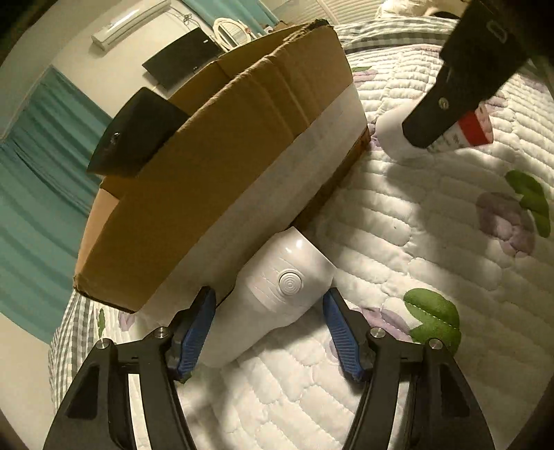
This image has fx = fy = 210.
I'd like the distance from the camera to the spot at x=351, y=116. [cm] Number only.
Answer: 12.7
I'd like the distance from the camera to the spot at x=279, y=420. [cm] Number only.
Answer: 7.7
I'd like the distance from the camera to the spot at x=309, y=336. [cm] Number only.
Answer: 10.3
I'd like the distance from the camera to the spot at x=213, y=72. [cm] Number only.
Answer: 20.5
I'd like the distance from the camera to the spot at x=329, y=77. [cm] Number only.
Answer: 10.0
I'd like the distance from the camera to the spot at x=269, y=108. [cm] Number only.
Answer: 9.0
